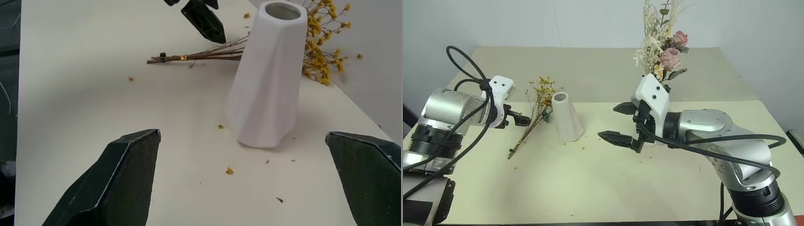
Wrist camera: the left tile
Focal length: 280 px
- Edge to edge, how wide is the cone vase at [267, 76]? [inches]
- 2.4 inches
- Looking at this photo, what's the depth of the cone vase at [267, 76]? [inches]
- 9.7 inches
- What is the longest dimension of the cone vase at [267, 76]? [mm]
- 150 millimeters
